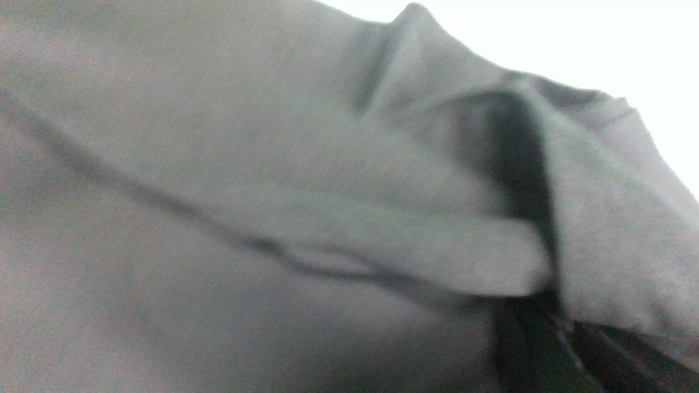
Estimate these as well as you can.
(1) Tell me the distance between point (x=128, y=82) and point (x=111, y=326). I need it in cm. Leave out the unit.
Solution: 8
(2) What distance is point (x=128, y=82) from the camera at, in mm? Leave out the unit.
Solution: 164
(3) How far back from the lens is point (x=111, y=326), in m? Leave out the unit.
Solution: 0.14
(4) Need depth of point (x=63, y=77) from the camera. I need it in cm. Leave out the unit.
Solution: 16
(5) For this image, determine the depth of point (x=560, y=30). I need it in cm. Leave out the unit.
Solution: 15
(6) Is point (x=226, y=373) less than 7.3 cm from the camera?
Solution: no
